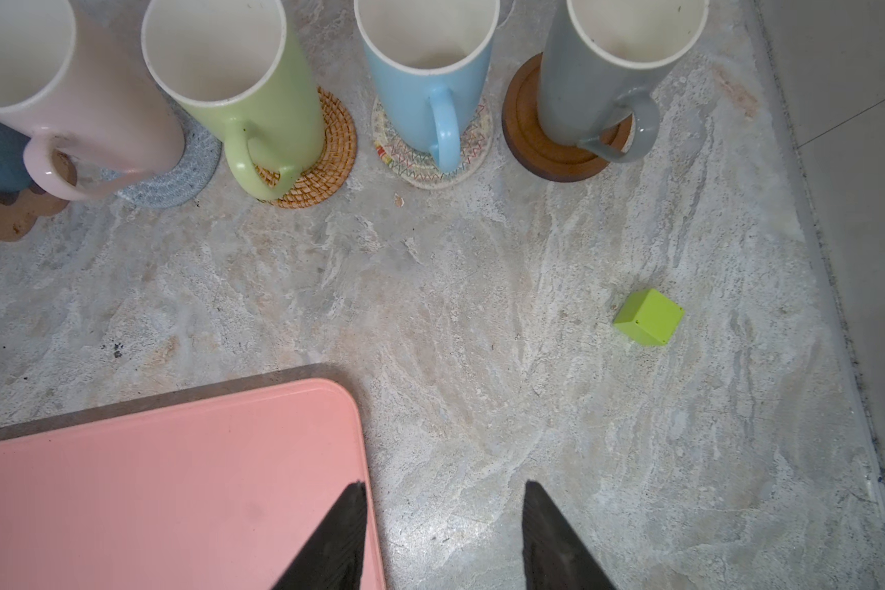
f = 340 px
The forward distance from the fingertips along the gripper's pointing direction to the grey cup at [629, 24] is 23 centimeters.
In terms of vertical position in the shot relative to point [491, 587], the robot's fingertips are further up.
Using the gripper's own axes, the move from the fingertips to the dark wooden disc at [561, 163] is 10 centimeters to the right, 6 centimeters up and 25 centimeters forward.
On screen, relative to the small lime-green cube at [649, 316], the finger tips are lower.
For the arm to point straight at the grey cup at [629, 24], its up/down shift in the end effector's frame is 14 centimeters up.
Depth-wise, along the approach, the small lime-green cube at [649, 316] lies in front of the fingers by 17 centimeters.
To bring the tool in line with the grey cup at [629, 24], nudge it right.
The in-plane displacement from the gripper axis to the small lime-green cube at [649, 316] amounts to 16 centimeters to the right and 4 centimeters down.
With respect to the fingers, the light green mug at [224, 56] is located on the left.
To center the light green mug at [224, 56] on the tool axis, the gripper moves 15 centimeters to the left and 12 centimeters up.
